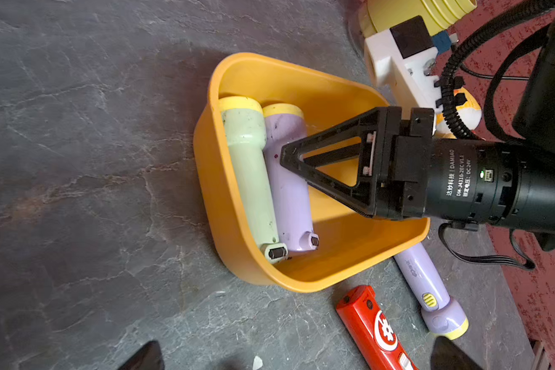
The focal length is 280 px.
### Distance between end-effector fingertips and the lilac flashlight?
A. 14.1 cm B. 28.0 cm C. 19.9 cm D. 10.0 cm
A

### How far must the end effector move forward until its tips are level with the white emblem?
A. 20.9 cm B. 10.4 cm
B

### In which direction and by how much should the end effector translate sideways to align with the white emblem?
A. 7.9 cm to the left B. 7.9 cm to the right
B

